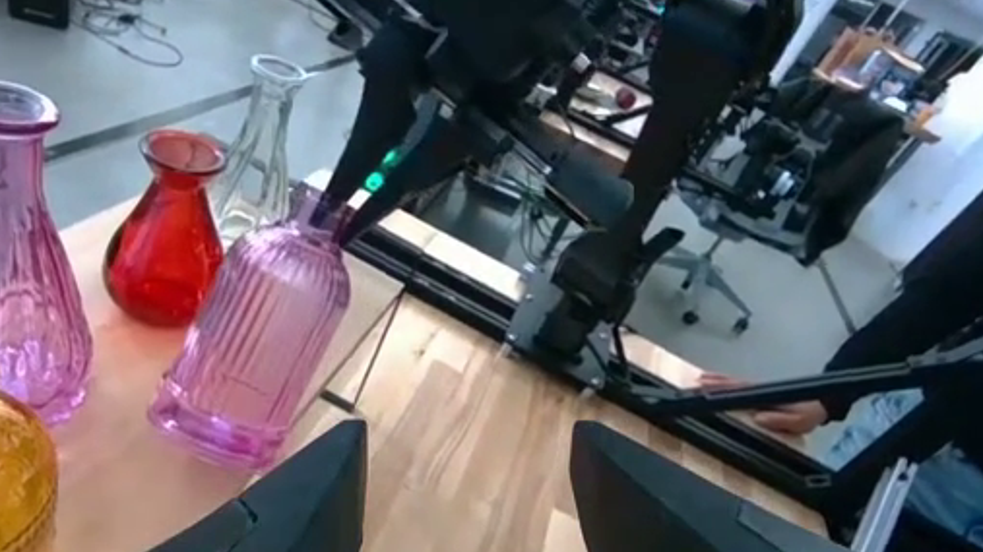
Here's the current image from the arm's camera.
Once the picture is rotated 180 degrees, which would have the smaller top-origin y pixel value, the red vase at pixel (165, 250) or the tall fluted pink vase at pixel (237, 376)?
The tall fluted pink vase
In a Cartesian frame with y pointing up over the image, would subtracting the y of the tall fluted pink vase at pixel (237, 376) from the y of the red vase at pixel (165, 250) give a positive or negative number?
Positive
